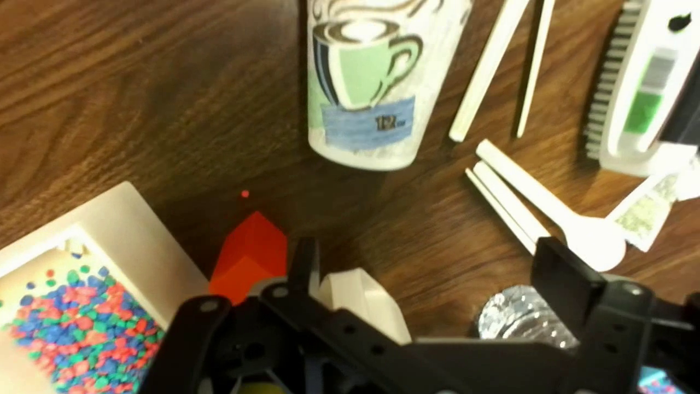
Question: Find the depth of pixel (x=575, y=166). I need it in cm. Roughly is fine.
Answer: 28 centimeters

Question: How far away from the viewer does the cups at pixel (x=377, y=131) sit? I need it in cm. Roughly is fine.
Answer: 18 centimeters

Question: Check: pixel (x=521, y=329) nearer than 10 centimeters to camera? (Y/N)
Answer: N

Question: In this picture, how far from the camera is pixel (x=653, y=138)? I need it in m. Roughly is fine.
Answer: 0.22 meters

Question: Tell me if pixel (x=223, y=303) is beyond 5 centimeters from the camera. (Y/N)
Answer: Y

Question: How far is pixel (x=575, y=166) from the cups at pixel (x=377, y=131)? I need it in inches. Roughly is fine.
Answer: 7 inches

